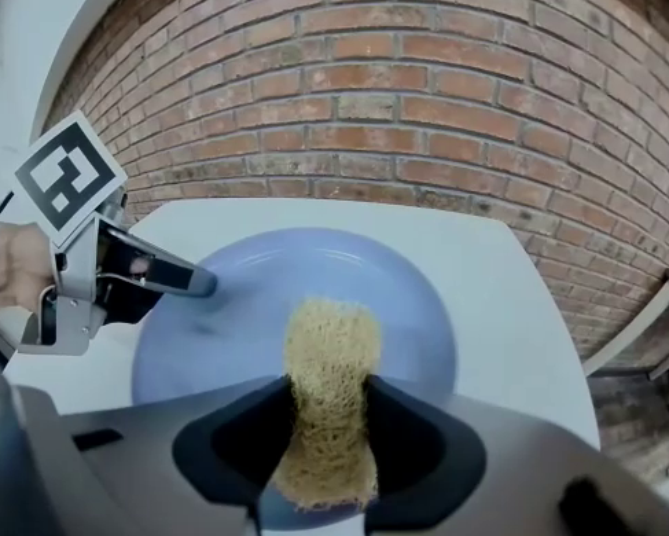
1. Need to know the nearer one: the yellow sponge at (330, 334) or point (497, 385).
That would be the yellow sponge at (330, 334).
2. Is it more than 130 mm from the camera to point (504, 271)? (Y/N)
Y.
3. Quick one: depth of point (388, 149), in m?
Roughly 0.387 m.
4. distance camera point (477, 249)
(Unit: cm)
I'd estimate 26.5 cm.
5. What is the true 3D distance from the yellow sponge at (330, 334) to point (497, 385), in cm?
Somewhere around 16.6 cm.
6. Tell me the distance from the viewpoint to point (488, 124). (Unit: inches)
The depth is 11.6 in.
